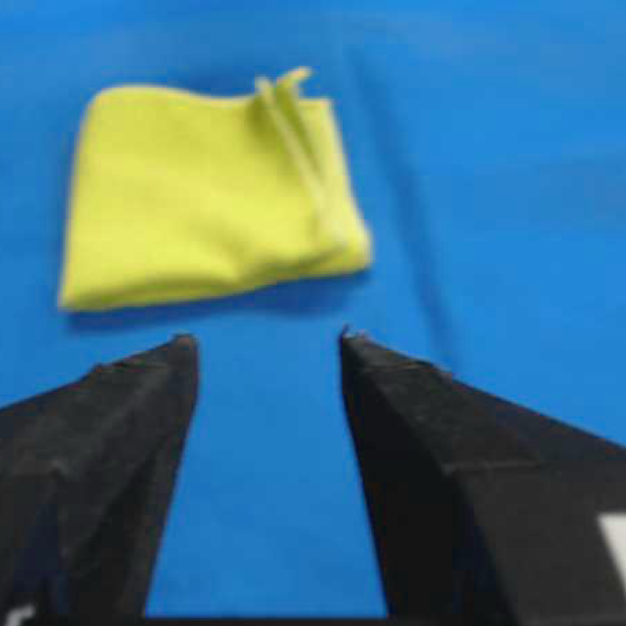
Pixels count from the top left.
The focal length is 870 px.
| the towel distance to camera (inches) | 17.9 |
| true width of the towel (inches) | 5.9 |
